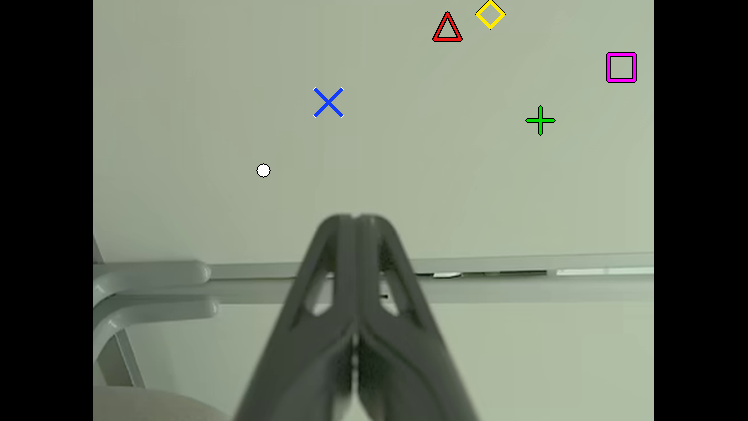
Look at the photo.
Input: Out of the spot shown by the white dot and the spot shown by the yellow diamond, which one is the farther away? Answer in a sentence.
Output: The spot shown by the white dot sits farther back.
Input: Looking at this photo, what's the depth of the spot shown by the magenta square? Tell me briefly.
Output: About 741 millimeters.
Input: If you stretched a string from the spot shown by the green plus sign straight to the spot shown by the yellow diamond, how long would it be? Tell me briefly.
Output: Close to 151 millimeters.
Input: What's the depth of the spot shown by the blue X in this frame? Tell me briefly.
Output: Maybe 767 millimeters.
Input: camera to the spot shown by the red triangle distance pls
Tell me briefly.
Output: Depth: 715 millimeters.
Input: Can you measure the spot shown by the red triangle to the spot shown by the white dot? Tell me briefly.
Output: Best guess: 299 millimeters.
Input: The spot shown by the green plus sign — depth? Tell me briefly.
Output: Roughly 781 millimeters.
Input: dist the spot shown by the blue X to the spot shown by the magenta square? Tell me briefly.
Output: Looks like 346 millimeters.
